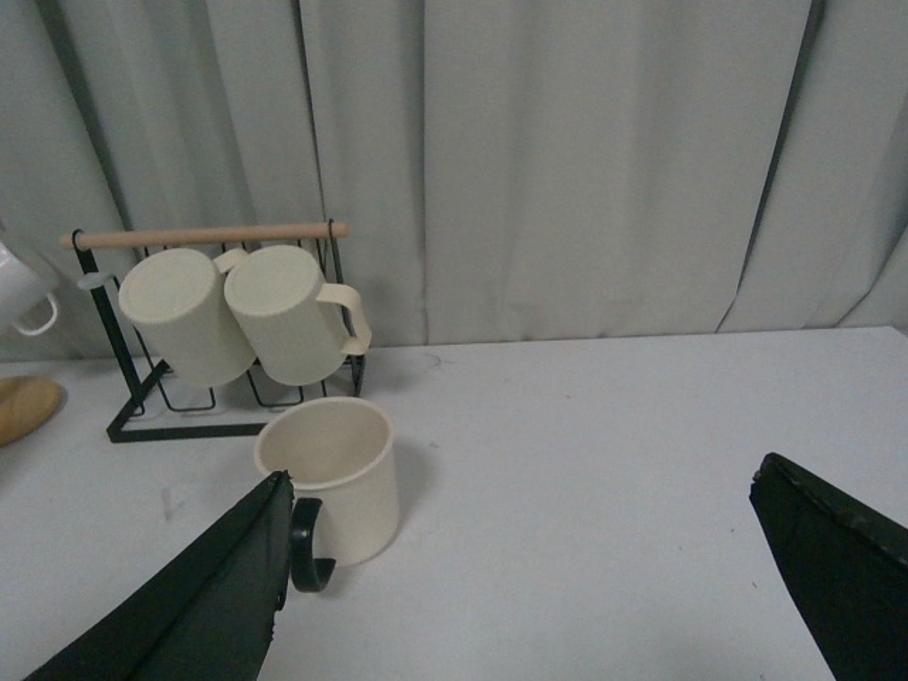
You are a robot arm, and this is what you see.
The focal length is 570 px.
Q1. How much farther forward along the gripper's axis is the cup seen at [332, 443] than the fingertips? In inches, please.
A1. 10.4

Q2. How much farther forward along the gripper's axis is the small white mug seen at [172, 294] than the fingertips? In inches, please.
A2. 12.3

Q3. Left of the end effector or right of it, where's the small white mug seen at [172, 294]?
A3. left

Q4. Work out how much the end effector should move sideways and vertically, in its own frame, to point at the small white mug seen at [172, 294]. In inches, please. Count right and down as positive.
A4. (-8.8, 4.3)

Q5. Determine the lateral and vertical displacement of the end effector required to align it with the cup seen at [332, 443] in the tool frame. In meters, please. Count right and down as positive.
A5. (-0.103, 0.213)

